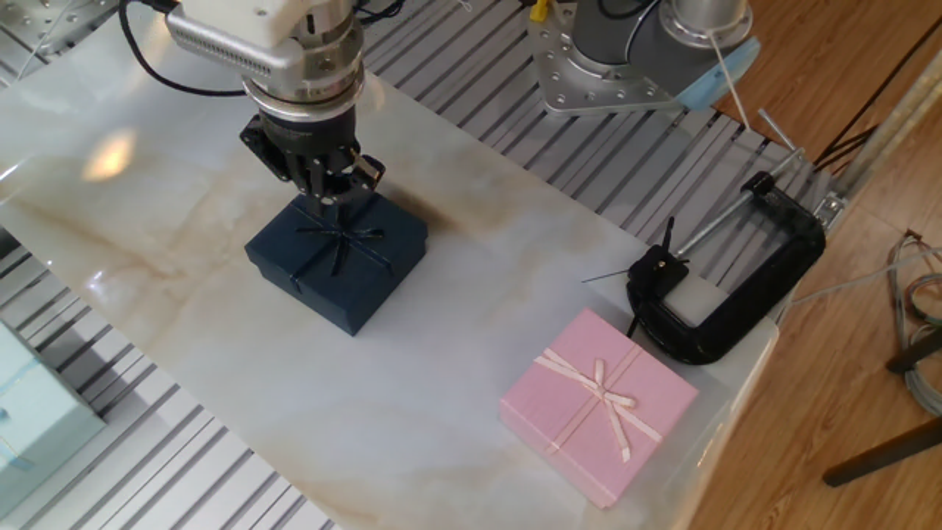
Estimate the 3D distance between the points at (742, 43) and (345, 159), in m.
0.553
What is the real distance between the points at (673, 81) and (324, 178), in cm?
52.2
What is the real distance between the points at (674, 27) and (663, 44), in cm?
3.4
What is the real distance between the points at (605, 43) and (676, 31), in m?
0.138
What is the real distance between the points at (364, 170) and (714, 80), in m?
0.507
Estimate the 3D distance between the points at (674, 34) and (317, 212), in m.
0.500
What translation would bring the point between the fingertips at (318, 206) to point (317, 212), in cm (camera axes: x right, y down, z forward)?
0.1, 0.7, -1.3
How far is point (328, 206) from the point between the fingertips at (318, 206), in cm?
2.3
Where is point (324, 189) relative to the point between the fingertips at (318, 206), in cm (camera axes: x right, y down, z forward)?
1.7, -1.1, -5.3
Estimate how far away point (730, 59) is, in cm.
84.4
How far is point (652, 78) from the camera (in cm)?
92.5
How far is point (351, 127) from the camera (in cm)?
54.2
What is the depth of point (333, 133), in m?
0.524
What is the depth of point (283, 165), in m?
0.607
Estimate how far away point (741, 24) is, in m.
0.813
